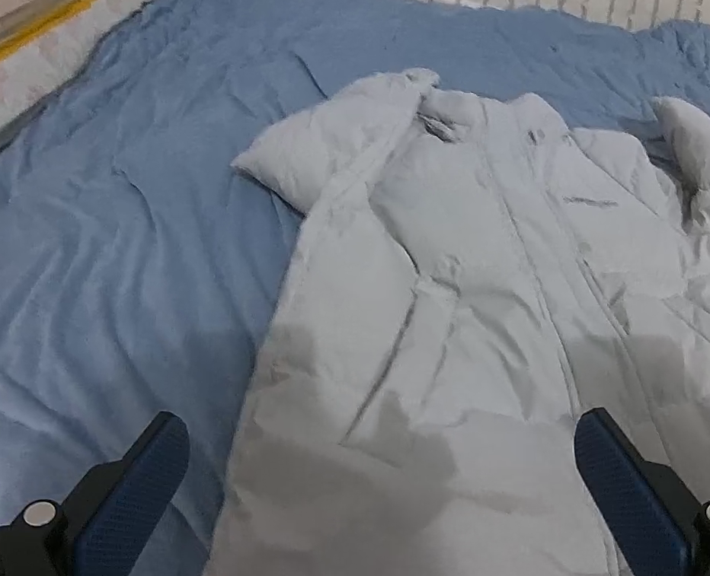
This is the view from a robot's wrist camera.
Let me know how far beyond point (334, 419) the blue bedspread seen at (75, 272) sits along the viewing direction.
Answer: About 6.3 inches.
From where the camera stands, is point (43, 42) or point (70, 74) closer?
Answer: Point (43, 42).
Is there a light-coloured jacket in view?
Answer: Yes, a light-coloured jacket is laid out in view.
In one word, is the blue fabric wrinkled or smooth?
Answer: Wrinkled
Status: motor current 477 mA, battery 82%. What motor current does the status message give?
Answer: The motor current is 477 mA.
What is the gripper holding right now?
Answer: Nothing, it's open.
